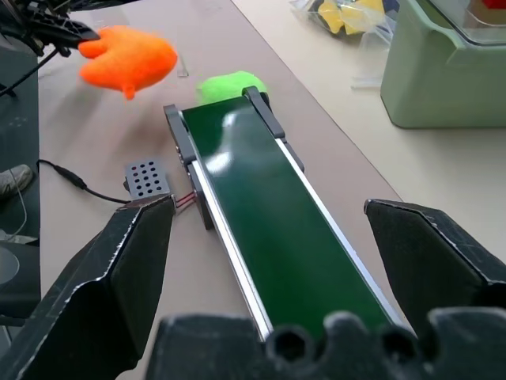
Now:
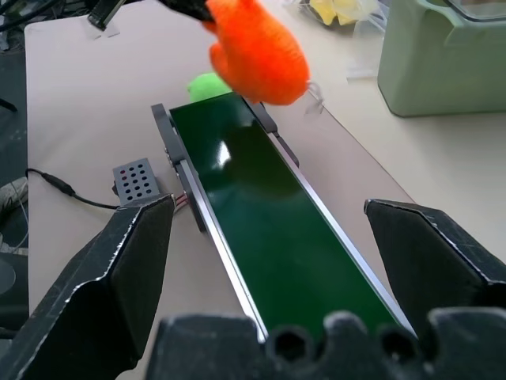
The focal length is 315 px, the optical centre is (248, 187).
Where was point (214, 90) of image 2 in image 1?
[224, 93]
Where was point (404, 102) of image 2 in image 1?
[406, 114]
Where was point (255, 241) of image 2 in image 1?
[262, 241]
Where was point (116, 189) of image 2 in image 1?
[127, 185]
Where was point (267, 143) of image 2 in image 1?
[274, 148]
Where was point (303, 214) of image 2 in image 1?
[307, 218]
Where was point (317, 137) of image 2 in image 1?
[321, 143]
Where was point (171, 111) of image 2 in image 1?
[183, 112]
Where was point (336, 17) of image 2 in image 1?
[343, 26]
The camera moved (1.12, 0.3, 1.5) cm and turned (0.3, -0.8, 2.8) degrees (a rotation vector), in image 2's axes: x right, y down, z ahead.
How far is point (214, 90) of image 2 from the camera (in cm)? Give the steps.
In image 1: (224, 93)
Lens distortion: small
Corrected for the turn = (224, 93) rotated by (-0.3, 0.8, -2.8) degrees = (224, 96)
Disparity in x = 224 - 214 = 10 px
Pixels from centre = 224 - 248 = -24 px
Depth = (focal length * move right - pixels from centre * move ahead) / disparity = (315 * 1.12 - (-24) * 1.5) / 10 = (352.8 - (-36)) / 10 = 388.8 / 10 = 38.9 cm
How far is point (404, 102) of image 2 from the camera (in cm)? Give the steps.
In image 1: (406, 114)
Lens distortion: small
Corrected for the turn = (406, 114) rotated by (-0.3, 0.8, -2.8) degrees = (408, 107)
Disparity in y = 107 - 102 = 5 px, too small to triangulate
Depth: about 38.8 cm
